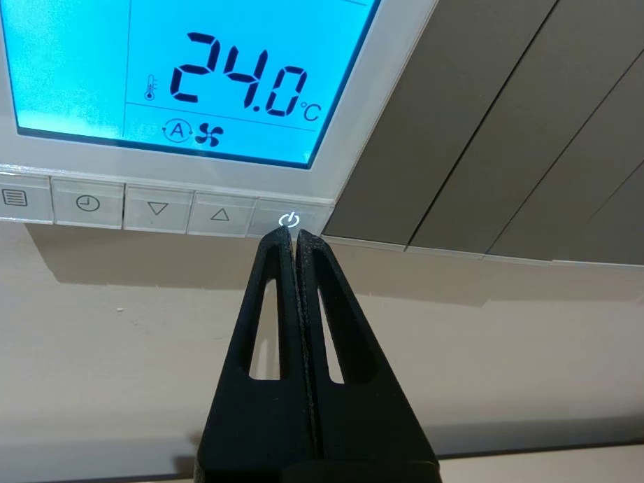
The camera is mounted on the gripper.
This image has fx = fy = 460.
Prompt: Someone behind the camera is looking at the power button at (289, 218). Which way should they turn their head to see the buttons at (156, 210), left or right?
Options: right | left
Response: left

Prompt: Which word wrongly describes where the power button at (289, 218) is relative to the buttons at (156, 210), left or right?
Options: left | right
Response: left

